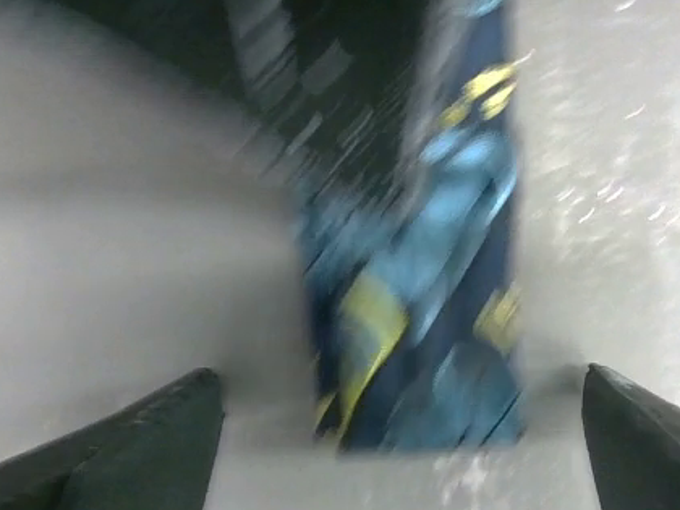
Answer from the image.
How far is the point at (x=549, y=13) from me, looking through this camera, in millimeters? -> 134 mm
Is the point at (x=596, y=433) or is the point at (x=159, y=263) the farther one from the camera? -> The point at (x=159, y=263)
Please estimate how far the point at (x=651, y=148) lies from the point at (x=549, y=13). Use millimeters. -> 37 mm
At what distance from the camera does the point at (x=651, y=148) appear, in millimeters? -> 136 mm
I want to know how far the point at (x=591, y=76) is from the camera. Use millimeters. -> 135 mm
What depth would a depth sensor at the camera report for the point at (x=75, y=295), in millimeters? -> 153 mm
